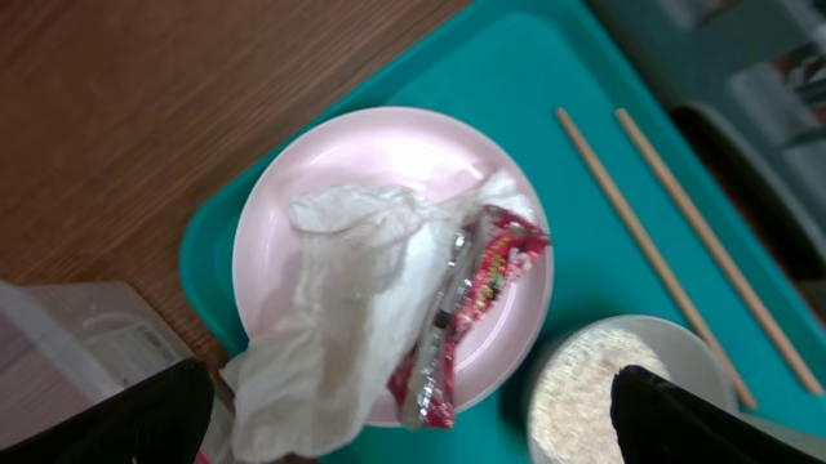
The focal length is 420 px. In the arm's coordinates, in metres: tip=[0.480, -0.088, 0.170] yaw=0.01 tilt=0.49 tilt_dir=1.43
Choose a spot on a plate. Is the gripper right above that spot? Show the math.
Plate: pixel (389, 146)
Spot straight below the gripper: (394, 304)
Error right in the image ≈ -0.003 m
Error up in the image ≈ 0.089 m
Image right, in the arm's axes = (cos(yaw), sin(yaw)) = (cos(0.01), sin(0.01)) = (1.000, 0.010)
Image up, in the arm's axes = (-sin(yaw), cos(yaw)) = (-0.010, 1.000)
Move = error right * image right + error up * image up = -0.003 * (1.000, 0.010) + 0.089 * (-0.010, 1.000) = (-0.004, 0.089) m
Goal = tip + move = (0.480, -0.088) + (-0.004, 0.089) = (0.476, 0.001) m
Length of the move = sqrt((-0.004)^2 + 0.089^2) = 0.089 m
Lined up (within 0.02 m)? 0.089 >= 0.02, so no
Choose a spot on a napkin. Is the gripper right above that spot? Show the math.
Napkin: pixel (307, 375)
Spot straight below the gripper: (394, 304)
Error right in the image ≈ -0.045 m
Error up in the image ≈ -0.040 m
Image right, in the arm's axes = (cos(yaw), sin(yaw)) = (cos(0.01), sin(0.01)) = (1.000, 0.010)
Image up, in the arm's axes = (-sin(yaw), cos(yaw)) = (-0.010, 1.000)
Move = error right * image right + error up * image up = -0.045 * (1.000, 0.010) + (-0.040) * (-0.010, 1.000) = (-0.045, -0.040) m
Goal = tip + move = (0.480, -0.088) + (-0.045, -0.040) = (0.435, -0.128) m
Length of the move = sqrt((-0.045)^2 + (-0.040)^2) = 0.060 m
Lined up (within 0.02 m)? 0.060 >= 0.02, so no
